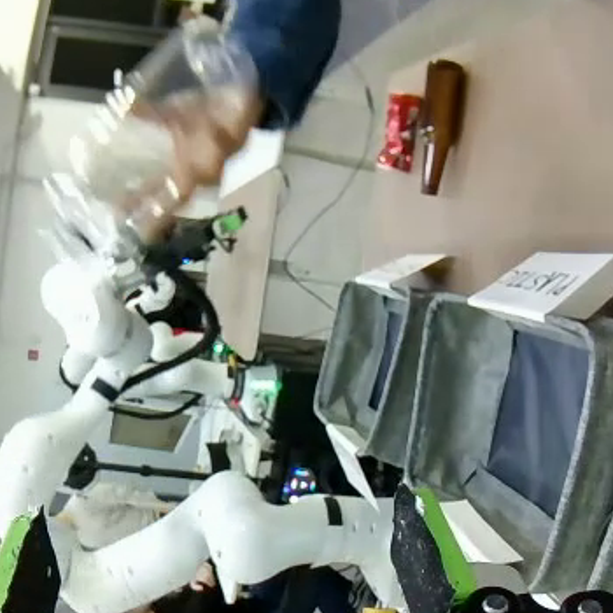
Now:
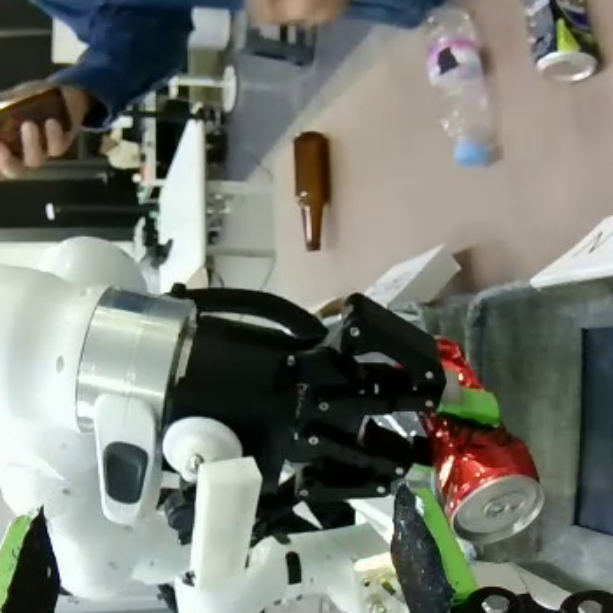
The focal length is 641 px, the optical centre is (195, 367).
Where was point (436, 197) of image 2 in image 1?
[605, 189]
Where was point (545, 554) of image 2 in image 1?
out of view
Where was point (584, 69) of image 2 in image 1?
out of view
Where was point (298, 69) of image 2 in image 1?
out of view
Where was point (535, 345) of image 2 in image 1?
out of view
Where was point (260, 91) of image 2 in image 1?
out of view
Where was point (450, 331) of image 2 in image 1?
out of view
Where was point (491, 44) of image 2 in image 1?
out of view
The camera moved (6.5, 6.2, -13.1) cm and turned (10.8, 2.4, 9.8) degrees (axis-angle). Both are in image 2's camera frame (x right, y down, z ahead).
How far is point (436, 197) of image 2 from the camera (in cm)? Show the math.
Same point in image 1: (605, 189)
Lens distortion: too large to triangulate
Depth ~ 67.7 cm
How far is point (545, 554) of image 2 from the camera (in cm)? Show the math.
Same point in image 1: out of view, so can't triangulate
Depth ~ 45.8 cm
